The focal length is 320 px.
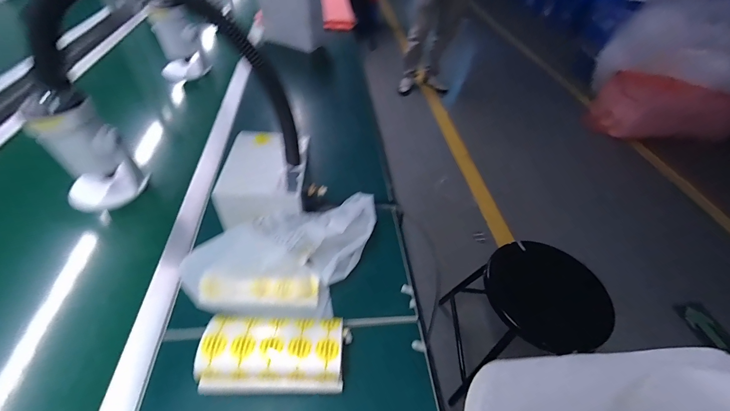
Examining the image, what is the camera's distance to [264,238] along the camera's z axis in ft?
1.575

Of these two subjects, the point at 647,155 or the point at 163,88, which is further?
the point at 647,155

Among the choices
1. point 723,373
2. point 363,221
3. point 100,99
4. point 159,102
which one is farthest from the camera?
point 159,102

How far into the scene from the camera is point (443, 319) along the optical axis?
1.197 metres

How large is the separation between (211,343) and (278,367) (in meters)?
0.080

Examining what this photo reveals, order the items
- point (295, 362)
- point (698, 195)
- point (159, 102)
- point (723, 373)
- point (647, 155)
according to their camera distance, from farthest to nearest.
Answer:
point (647, 155)
point (698, 195)
point (159, 102)
point (295, 362)
point (723, 373)

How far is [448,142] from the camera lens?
2.203m

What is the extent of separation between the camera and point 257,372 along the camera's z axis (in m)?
0.359

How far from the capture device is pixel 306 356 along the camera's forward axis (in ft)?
1.205

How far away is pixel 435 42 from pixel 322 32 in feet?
4.841

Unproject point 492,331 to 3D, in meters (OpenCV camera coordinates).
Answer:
(0.512, 0.505, 1.286)

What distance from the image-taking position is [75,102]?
474mm

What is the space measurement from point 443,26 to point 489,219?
1.372 metres

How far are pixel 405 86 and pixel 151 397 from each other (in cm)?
230.1

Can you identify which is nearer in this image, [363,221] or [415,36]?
[363,221]

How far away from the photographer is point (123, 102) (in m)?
1.191

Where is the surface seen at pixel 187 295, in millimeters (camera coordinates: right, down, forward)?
(-252, 128, 455)

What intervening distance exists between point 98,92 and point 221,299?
113.8cm

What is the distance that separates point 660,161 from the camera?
73.88 inches

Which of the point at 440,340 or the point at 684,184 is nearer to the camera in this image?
the point at 440,340

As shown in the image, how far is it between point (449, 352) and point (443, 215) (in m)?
0.690

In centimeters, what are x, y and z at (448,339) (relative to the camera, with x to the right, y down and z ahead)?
(30.3, 48.8, 116.8)

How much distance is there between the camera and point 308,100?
45.75 inches
